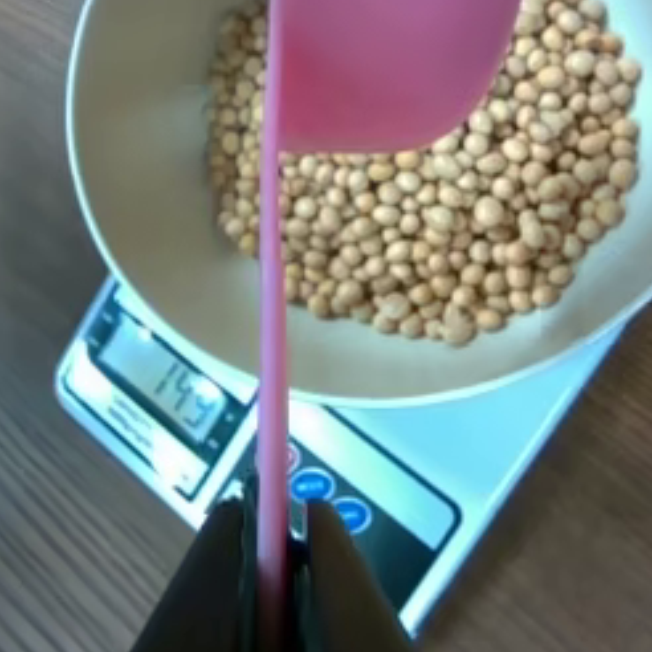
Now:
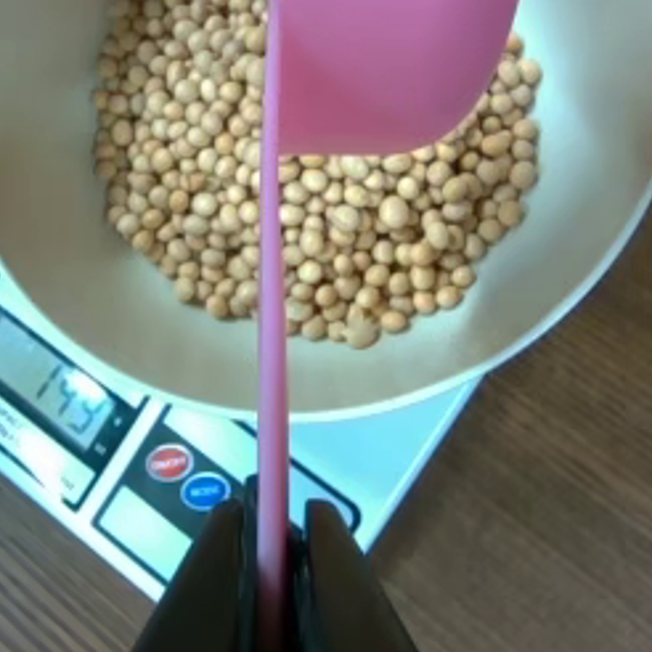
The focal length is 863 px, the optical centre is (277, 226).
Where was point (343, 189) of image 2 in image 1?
[436, 190]
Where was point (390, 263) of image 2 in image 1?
[486, 263]
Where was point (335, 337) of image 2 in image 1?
[432, 335]
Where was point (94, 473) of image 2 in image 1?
[207, 466]
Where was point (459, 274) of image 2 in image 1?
[557, 273]
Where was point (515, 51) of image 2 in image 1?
[613, 50]
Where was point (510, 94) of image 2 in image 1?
[608, 93]
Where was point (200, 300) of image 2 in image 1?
[302, 299]
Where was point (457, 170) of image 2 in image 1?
[553, 170]
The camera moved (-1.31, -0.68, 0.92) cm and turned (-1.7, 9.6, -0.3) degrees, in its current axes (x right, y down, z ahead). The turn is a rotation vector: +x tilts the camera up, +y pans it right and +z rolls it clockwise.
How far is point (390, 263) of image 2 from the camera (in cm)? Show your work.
Same point in image 1: (486, 263)
Lens distortion: small
With the camera's turn undone = (486, 263) rotated by (1.7, -9.6, 0.3) degrees = (337, 237)
Disparity in x = 337 - 390 = -53 px
Pixels from centre = 337 - 277 = 60 px
Depth = (focal length * move right - pixels from centre * move ahead) / disparity = (863 * (-1.31) - 60 * 0.92) / (-53) = (-1130.53 - 55.2) / (-53) = -1185.73 / (-53) = 22.4 cm
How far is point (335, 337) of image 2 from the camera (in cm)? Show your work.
Same point in image 1: (432, 335)
Lens distortion: small
With the camera's turn undone = (432, 335) rotated by (1.7, -9.6, 0.3) degrees = (285, 308)
Disparity in x = 285 - 335 = -50 px
Pixels from centre = 285 - 277 = 8 px
Depth = (focal length * move right - pixels from centre * move ahead) / disparity = (863 * (-1.31) - 8 * 0.92) / (-50) = (-1130.53 - 7.36) / (-50) = -1137.89 / (-50) = 22.8 cm
